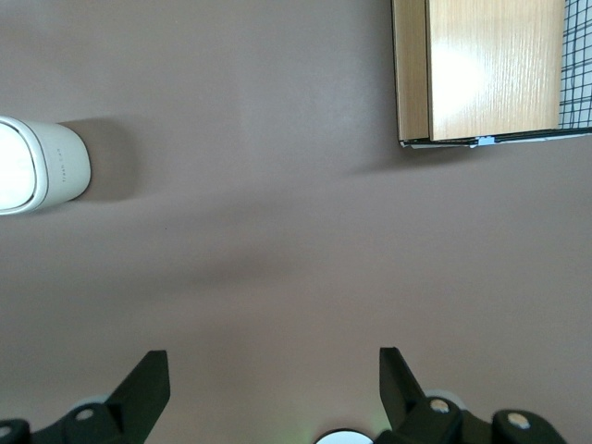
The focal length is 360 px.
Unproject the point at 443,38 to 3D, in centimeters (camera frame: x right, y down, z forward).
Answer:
(16.7, -21.5, 41.1)

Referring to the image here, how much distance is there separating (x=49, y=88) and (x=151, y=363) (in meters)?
0.62

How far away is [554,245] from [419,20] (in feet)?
1.51

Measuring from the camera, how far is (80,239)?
0.62 m

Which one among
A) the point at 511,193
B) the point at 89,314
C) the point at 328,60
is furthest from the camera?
the point at 89,314

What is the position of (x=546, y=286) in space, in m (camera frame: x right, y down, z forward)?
(0.450, 0.116, 0.645)

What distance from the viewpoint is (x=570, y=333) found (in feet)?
2.18

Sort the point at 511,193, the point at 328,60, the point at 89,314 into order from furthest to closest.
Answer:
1. the point at 89,314
2. the point at 511,193
3. the point at 328,60

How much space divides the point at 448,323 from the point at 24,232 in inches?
30.64

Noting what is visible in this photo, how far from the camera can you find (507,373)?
681mm

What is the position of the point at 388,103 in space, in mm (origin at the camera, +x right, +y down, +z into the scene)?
(144, -194, 577)

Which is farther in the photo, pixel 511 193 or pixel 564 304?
pixel 564 304

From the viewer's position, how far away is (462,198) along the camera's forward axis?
611mm

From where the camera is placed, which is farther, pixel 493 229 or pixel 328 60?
pixel 493 229

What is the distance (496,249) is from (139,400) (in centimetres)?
65.4

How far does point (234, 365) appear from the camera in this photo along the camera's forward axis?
2.213 feet

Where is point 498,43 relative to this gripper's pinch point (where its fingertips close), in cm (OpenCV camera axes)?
(24.1, -26.3, 25.7)

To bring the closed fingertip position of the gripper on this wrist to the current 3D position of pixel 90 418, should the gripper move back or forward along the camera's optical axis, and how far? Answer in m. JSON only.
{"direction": "back", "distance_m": 0.063}

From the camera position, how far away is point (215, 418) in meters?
0.70

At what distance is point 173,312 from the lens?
0.65 metres

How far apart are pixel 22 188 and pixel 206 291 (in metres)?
0.32

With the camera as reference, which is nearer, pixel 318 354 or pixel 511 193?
pixel 511 193

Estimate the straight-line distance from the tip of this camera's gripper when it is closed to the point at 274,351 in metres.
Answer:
0.55

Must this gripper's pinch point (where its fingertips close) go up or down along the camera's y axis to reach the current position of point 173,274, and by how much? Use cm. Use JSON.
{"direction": "down", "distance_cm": 3.9}

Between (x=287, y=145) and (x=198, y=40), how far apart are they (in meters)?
0.21

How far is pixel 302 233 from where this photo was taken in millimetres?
623

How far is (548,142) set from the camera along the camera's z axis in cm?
59.3
